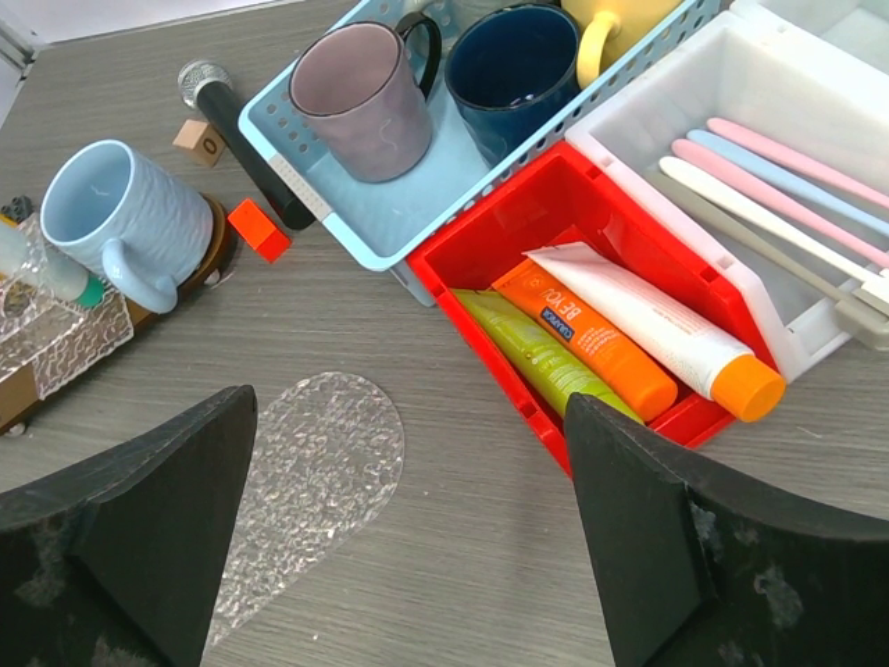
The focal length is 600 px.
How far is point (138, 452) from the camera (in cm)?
10.0
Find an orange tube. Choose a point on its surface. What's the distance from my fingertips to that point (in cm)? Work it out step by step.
Where the fingertips would meet: at (404, 403), depth ≈ 14.9 cm
Orange tube: at (529, 288), depth ≈ 39.5 cm
Forward = object depth - fingertip depth = 39.5 - 14.9 = 24.6 cm
Right of the fingertips ≈ 7.7 cm
Down from the fingertips ≈ -4.8 cm
Straight-line distance = √(forward² + right² + down²) = √(24.6² + 7.7² + (-4.8)²) = 26.2 cm
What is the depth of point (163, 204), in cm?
45.0
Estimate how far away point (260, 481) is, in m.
0.429
